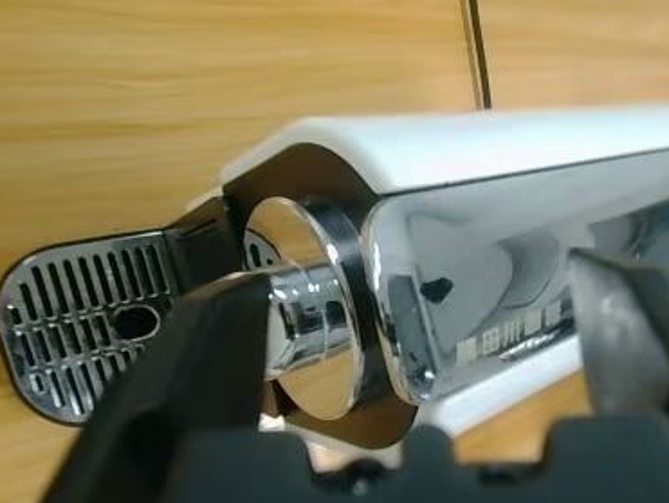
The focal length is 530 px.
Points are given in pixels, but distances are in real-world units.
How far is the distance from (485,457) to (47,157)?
0.359 metres

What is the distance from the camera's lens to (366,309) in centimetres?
13.6

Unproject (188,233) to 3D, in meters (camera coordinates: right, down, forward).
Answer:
(-0.064, -0.007, 0.253)

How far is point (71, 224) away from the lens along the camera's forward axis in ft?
0.936

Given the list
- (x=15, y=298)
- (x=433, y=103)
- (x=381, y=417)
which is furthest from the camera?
(x=433, y=103)

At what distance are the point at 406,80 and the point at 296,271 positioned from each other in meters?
0.304

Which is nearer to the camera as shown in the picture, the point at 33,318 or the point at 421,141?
the point at 421,141

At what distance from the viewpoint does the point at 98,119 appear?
0.975 feet

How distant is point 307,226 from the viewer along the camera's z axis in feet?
0.473

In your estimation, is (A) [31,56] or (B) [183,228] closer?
(B) [183,228]

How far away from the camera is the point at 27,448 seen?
0.865 feet

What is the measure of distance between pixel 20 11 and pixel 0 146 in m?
0.066

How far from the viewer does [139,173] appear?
0.304 metres

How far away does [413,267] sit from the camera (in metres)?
0.132

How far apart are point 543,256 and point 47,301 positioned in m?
0.213

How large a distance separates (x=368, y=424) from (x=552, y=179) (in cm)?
9.3

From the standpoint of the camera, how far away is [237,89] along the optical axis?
33.7 cm

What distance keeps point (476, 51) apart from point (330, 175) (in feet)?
1.162

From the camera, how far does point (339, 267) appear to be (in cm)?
13.7

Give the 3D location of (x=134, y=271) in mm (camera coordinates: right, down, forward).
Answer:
(-94, 10, 272)

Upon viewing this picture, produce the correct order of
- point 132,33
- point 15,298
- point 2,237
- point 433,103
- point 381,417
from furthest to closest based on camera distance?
point 433,103
point 132,33
point 2,237
point 15,298
point 381,417

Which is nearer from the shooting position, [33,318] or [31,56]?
[33,318]

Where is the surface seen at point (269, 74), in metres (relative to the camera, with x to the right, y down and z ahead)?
(-0.038, -0.106, 0.349)
